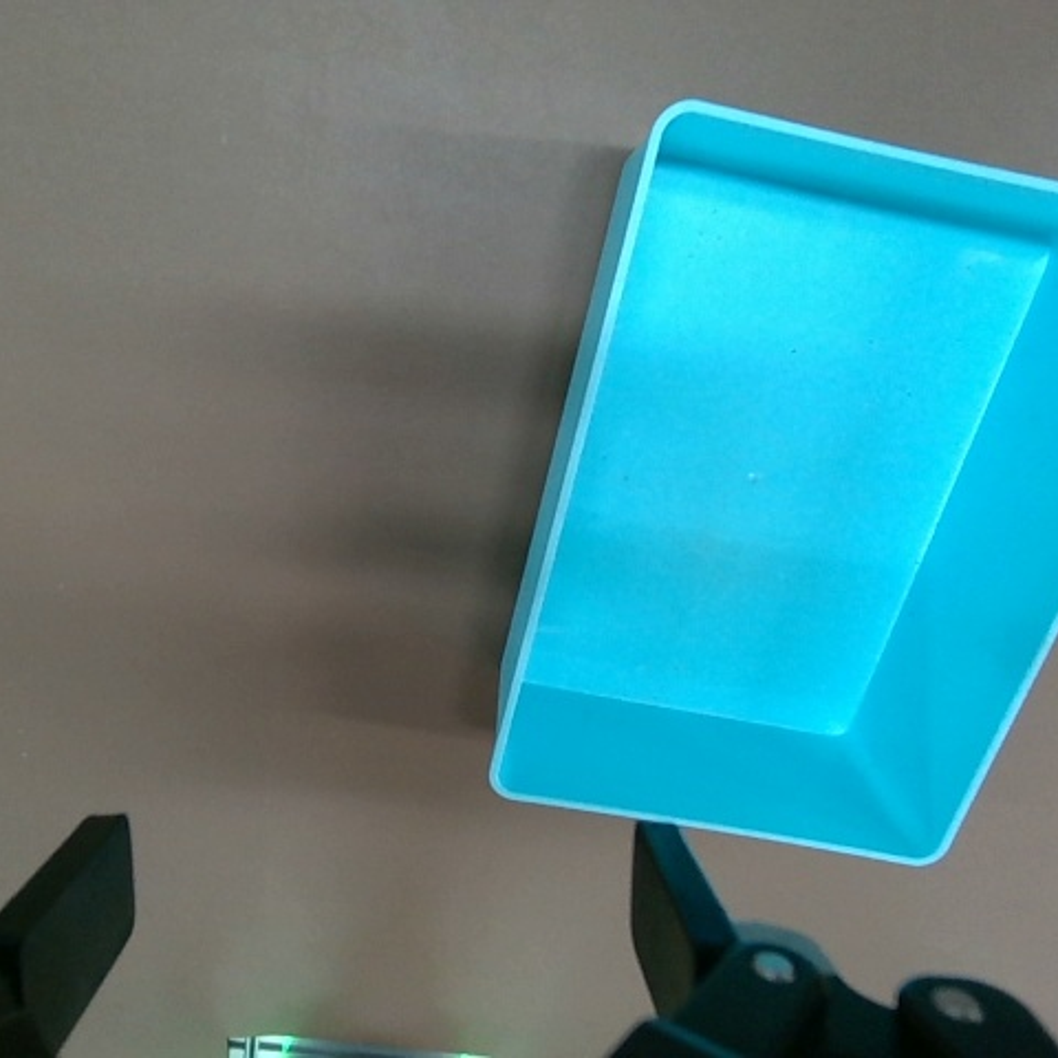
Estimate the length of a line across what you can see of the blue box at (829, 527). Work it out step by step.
Physical size ≈ 31.9 cm
Endpoints: (762, 834), (913, 152)
Apparent size = √((913 − 762)² + (834 − 152)²) = 699 px
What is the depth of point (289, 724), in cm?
52.7
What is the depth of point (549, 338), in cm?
44.5
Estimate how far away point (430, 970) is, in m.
0.596
